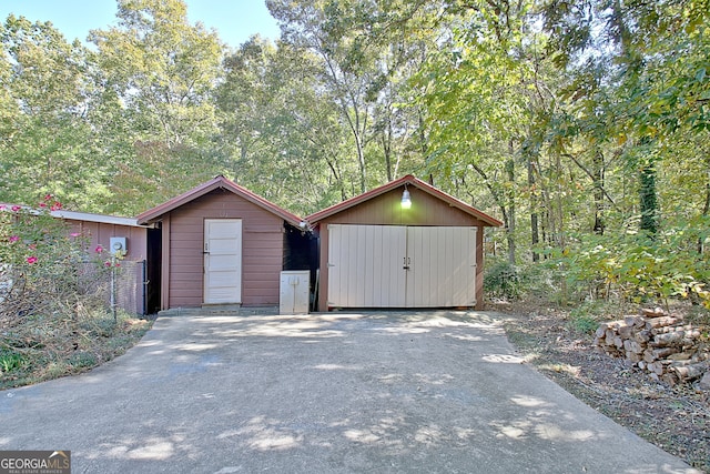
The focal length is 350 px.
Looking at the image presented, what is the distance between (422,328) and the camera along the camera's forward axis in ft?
20.2

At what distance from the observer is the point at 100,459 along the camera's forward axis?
228cm

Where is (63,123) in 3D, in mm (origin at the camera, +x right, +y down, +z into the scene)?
(-11574, -4497, 13977)

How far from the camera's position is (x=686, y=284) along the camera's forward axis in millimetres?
3848

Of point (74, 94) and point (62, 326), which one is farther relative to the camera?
point (74, 94)

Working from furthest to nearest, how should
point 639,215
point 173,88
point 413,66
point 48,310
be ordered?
point 173,88
point 413,66
point 639,215
point 48,310

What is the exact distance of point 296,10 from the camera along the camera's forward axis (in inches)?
496

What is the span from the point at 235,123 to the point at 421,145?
862cm

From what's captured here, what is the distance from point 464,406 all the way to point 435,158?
19.5 feet

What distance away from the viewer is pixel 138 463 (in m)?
2.24

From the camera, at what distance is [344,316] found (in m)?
7.00

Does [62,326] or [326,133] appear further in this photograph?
[326,133]

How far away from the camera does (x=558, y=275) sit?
818cm

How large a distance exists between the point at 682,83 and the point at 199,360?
18.7 feet

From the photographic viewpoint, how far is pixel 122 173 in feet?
44.0

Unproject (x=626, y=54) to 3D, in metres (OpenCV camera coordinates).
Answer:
(2.89, -1.94, 3.75)

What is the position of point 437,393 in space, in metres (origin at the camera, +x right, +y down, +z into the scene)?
(0.80, 1.52, 3.41)

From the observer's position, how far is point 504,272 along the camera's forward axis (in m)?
9.07

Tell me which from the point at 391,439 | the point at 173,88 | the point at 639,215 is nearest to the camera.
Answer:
the point at 391,439

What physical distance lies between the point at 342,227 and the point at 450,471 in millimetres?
5588

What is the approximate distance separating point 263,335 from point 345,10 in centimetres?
832

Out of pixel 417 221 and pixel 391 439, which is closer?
pixel 391 439

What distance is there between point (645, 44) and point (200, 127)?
15.9 meters
